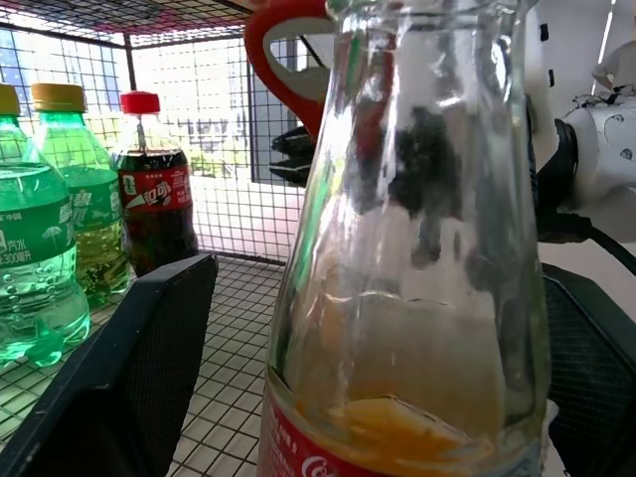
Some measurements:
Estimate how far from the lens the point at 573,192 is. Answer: Approximately 18.0 cm.
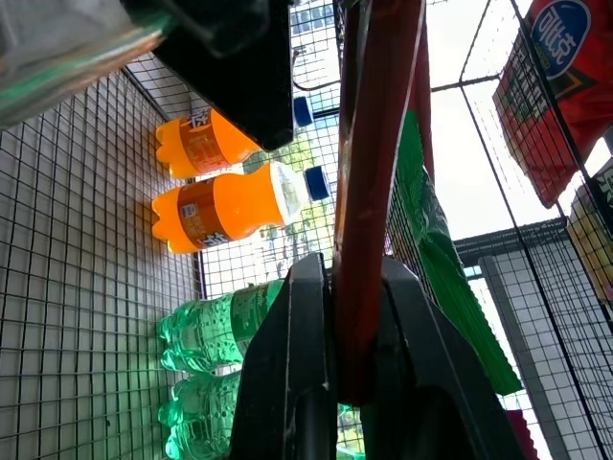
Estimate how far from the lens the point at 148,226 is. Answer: Approximately 34.1 cm.
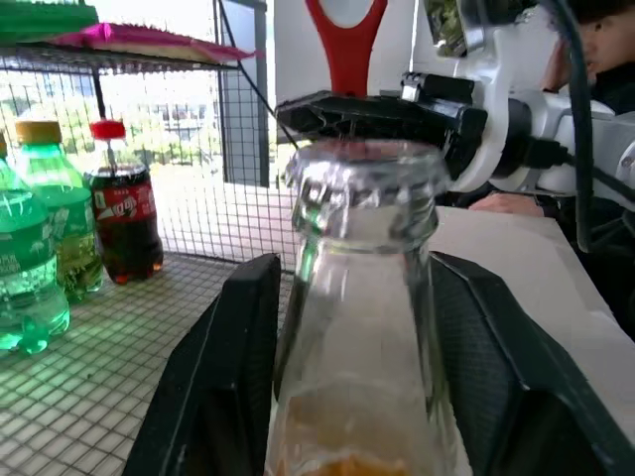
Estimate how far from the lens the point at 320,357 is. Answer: Approximately 8.4 cm.
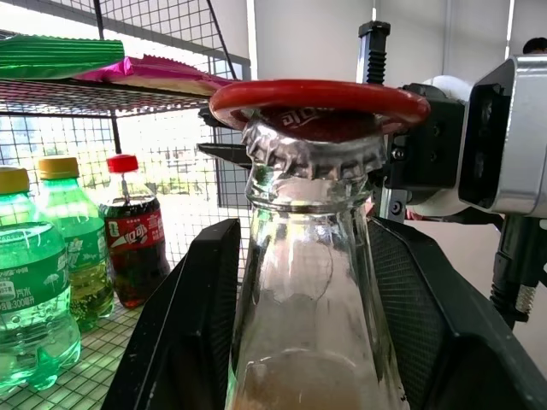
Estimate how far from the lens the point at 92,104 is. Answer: Approximately 29.9 cm.
